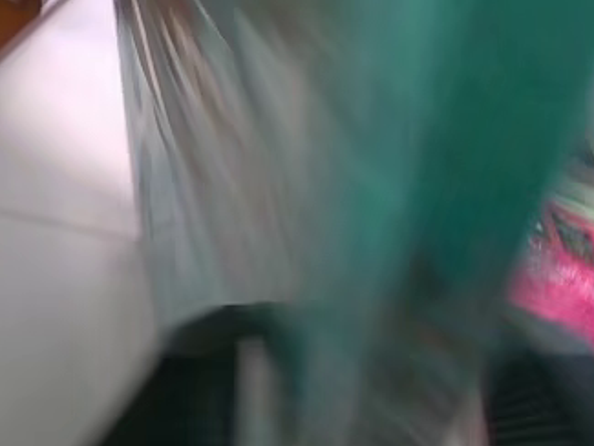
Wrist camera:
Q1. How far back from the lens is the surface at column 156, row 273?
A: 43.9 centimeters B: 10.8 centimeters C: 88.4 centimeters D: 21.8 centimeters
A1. D

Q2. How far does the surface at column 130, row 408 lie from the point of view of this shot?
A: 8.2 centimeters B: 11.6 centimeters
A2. A

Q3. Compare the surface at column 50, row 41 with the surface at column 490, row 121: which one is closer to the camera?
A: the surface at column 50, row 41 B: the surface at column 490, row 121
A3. B

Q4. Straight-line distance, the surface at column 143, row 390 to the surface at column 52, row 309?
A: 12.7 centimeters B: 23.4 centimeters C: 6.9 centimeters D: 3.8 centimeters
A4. A

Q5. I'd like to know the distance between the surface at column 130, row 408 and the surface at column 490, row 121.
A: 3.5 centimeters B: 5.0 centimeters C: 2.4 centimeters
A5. B

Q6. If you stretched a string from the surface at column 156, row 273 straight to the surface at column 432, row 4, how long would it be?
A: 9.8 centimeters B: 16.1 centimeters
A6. B

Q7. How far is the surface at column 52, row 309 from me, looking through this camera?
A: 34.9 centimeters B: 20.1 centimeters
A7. B

